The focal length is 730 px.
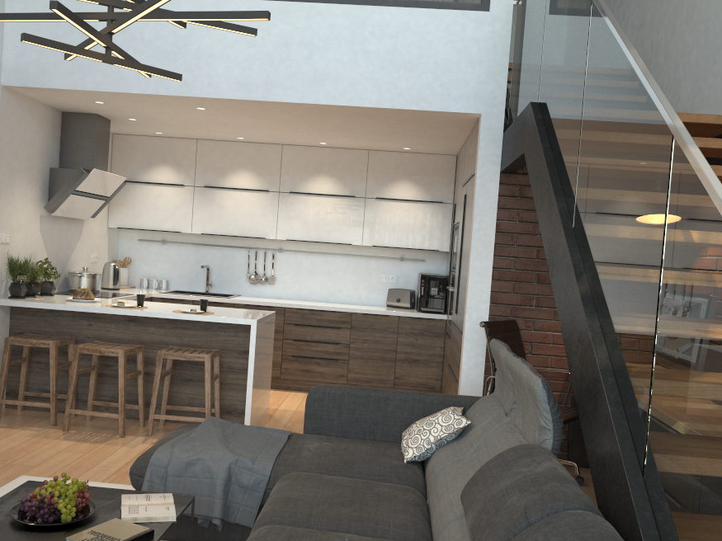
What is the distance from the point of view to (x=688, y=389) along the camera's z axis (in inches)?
68.0

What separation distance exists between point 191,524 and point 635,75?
2341mm

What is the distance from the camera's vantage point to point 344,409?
152 inches

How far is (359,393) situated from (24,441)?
7.79ft

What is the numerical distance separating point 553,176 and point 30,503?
2.52 meters

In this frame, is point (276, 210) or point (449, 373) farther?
point (276, 210)

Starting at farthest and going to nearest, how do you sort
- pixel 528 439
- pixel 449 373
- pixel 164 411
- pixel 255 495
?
pixel 449 373
pixel 164 411
pixel 255 495
pixel 528 439

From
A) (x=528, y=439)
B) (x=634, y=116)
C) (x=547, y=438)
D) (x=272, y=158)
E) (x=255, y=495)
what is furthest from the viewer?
(x=272, y=158)

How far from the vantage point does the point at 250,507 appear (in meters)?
3.21

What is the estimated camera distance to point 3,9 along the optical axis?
5242 mm

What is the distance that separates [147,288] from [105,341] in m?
2.16

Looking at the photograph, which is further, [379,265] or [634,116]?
[379,265]

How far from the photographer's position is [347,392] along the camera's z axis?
3871 mm

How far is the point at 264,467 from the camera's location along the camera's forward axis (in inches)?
128

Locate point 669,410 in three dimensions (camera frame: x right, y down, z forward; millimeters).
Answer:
(771, 350, 1834)

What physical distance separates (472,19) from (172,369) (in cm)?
328

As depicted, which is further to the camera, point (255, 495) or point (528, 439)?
point (255, 495)

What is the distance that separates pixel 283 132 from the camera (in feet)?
21.4

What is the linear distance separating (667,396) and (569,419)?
8.78ft

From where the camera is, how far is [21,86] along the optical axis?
5260mm

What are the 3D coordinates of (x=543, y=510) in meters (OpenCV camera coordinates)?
(0.48, 0.63, 1.92)

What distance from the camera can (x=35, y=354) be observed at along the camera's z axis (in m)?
5.52

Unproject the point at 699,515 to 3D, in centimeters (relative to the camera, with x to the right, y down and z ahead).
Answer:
(75, 54, 162)
